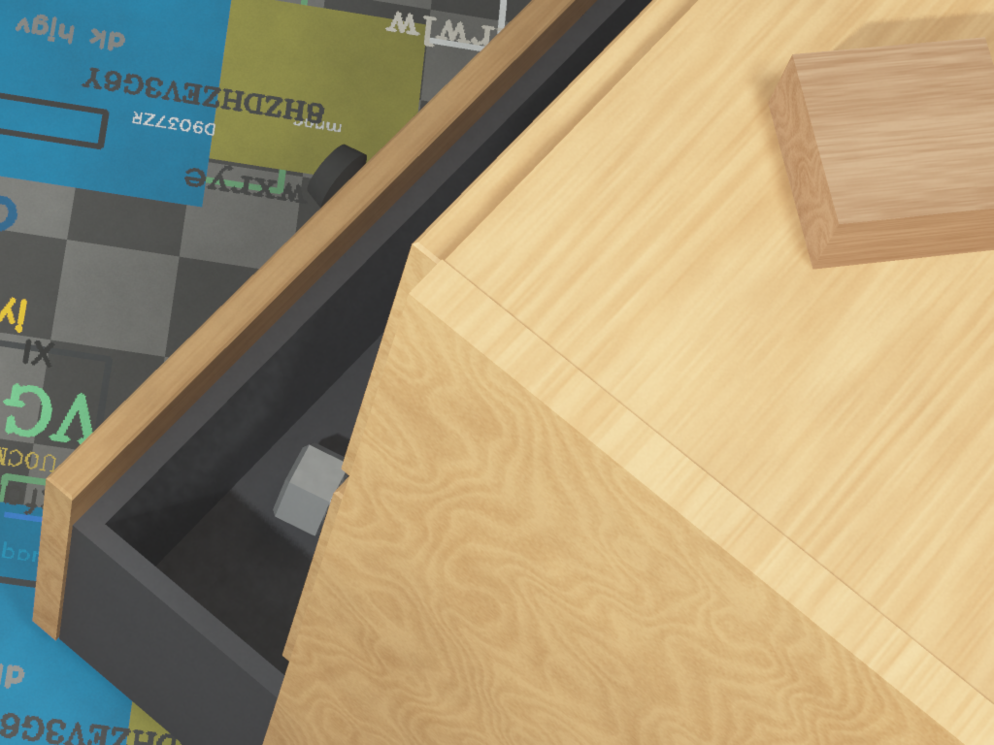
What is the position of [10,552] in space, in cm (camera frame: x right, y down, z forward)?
(-19.2, 7.1, 118.5)

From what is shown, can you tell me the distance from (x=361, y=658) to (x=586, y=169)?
8.72 inches

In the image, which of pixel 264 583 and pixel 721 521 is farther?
pixel 264 583

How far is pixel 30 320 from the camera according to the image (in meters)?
1.23

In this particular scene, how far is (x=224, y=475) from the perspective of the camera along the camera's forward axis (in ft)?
3.83

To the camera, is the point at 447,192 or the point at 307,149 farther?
the point at 307,149

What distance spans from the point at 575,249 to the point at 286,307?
38.8 centimetres

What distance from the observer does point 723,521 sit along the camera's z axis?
27.69 inches

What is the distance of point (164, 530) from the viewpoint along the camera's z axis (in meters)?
1.15

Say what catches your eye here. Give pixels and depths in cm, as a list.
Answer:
- block (889, 150): 72.7 cm

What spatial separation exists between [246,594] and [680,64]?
475mm

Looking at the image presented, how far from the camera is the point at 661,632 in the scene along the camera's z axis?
75.3cm

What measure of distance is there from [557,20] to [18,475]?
281 mm

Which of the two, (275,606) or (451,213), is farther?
(275,606)

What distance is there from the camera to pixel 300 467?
117.0 centimetres

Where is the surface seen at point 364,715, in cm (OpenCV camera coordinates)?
(-4.1, 10.7, 93.4)

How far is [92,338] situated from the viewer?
1230 mm

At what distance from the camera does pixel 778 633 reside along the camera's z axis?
2.337 ft
